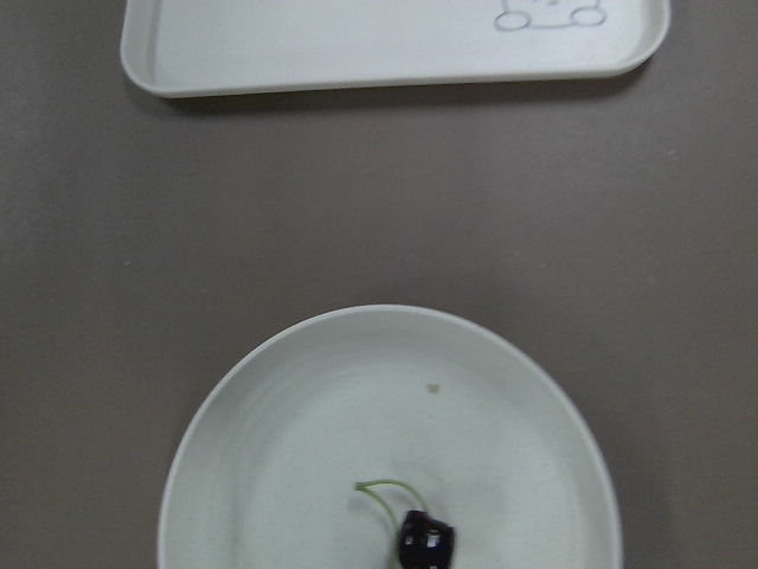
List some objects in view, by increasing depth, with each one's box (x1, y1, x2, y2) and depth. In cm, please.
dark cherry: [398, 510, 455, 569]; 24.5 cm
white round plate: [159, 306, 622, 569]; 26.4 cm
white rectangular tray: [121, 0, 670, 97]; 32.8 cm

